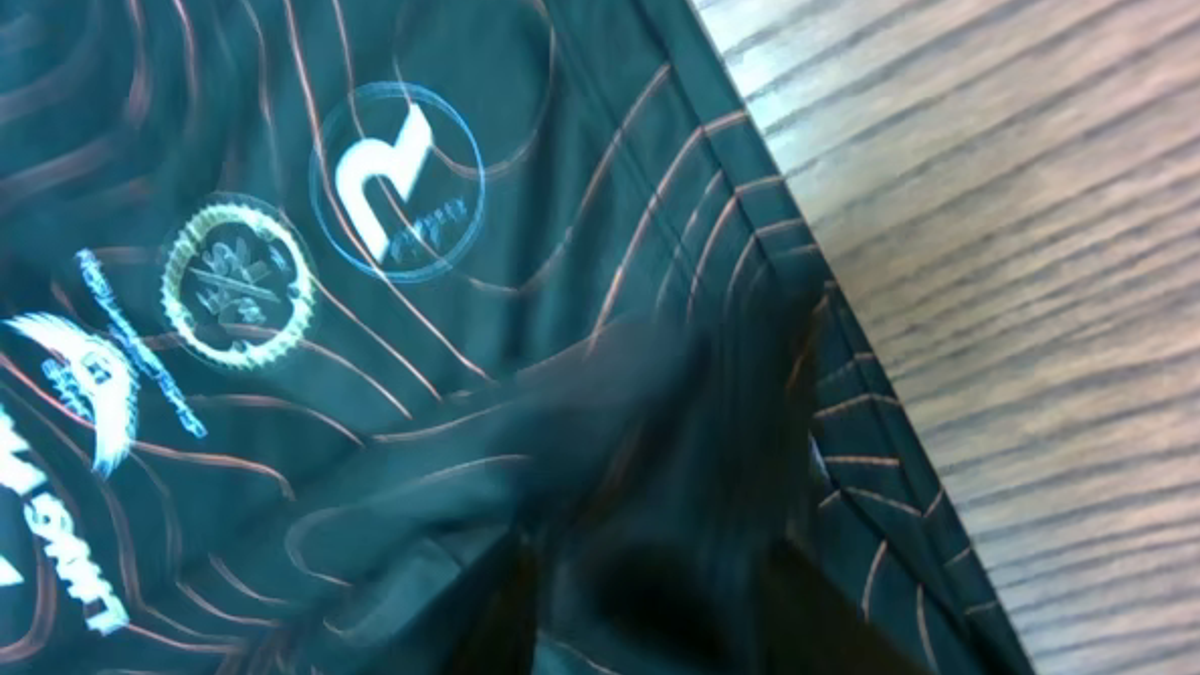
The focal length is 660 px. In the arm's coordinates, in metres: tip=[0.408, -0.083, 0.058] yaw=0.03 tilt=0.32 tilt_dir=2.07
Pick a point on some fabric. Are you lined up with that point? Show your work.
Fabric: pixel (366, 176)
Where the gripper would land: (678, 442)
Offset right in the picture ≈ -0.077 m
Offset up in the picture ≈ 0.062 m
Picture right, in the arm's axes = (cos(yaw), sin(yaw)) = (cos(0.03), sin(0.03)) = (1.000, 0.030)
Picture up, in the arm's axes = (-sin(yaw), cos(yaw)) = (-0.030, 1.000)
Move = offset right * picture right + offset up * picture up = -0.077 * (1.000, 0.030) + 0.062 * (-0.030, 1.000) = (-0.079, 0.060) m
New position = tip + move = (0.408, -0.083) + (-0.079, 0.060) = (0.329, -0.023) m
Length of the move = sqrt((-0.079)^2 + 0.060^2) = 0.099 m
Lined up (within 0.02 m)? 0.099 >= 0.02, so no
